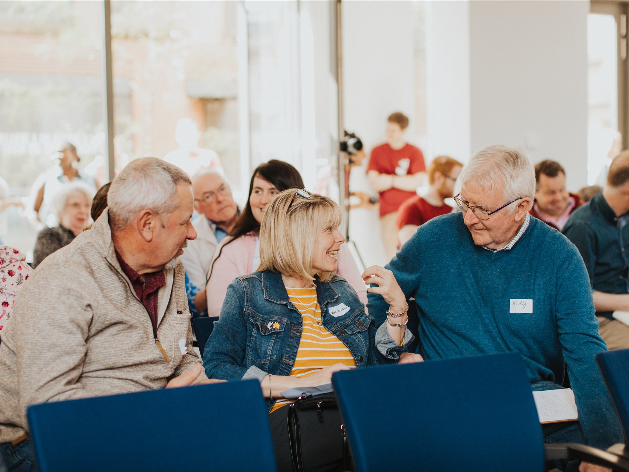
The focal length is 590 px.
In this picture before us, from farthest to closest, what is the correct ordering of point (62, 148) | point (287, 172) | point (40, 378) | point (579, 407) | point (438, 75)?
point (438, 75) > point (62, 148) > point (287, 172) > point (579, 407) > point (40, 378)

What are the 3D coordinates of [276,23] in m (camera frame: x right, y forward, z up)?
(-0.41, 6.35, 2.29)

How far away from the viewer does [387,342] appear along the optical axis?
2.01 m

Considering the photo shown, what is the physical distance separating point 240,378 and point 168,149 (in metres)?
4.34

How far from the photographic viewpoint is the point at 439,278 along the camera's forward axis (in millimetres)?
2135

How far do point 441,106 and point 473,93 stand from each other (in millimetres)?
415

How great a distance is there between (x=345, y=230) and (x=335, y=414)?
341cm

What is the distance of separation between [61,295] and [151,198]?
35cm

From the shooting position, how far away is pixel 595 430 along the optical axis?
1.72 metres

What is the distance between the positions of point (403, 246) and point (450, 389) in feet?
2.71

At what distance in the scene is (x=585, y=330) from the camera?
1.87 m

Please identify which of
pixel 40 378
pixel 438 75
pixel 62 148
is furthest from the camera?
pixel 438 75

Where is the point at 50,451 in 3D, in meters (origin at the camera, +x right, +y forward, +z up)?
(-0.52, 1.16, -0.42)

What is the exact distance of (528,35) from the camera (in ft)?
19.4

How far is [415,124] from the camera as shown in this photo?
21.8ft

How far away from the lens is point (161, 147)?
5.79 m

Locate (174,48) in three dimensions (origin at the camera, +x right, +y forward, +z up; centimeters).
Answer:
(-140, 588, 187)

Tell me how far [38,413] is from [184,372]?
27.6 inches

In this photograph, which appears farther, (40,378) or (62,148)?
(62,148)

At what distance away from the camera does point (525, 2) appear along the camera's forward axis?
5.87 m

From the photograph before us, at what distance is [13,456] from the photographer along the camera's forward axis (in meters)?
1.56

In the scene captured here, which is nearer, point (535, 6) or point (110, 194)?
point (110, 194)
